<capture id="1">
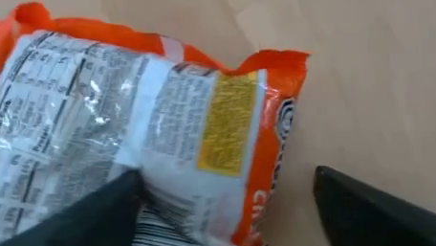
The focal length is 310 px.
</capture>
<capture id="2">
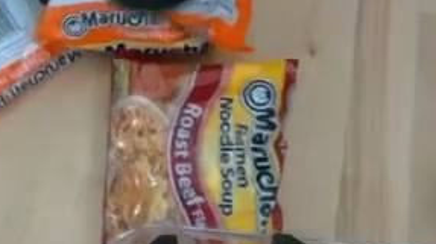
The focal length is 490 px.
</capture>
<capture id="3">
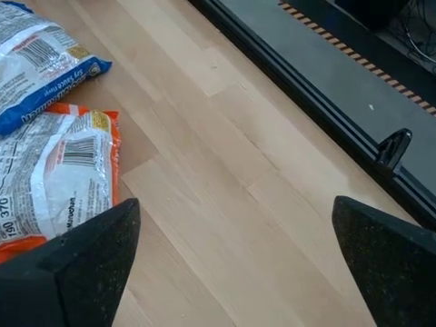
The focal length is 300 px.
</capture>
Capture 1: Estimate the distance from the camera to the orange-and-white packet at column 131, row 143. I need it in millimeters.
Roughly 92 mm.
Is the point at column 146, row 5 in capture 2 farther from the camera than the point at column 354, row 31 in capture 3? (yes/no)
No.
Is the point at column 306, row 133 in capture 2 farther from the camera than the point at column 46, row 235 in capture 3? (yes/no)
Yes.
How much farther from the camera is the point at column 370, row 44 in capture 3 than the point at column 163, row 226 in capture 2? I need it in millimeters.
1996 mm.
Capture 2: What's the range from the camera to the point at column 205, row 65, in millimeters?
Roughly 309 mm.
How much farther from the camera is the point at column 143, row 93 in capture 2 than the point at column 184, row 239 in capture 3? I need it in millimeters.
43 mm.
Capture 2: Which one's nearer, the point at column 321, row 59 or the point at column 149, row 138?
The point at column 149, row 138.
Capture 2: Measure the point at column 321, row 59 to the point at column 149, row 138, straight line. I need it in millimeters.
Roughly 140 mm.
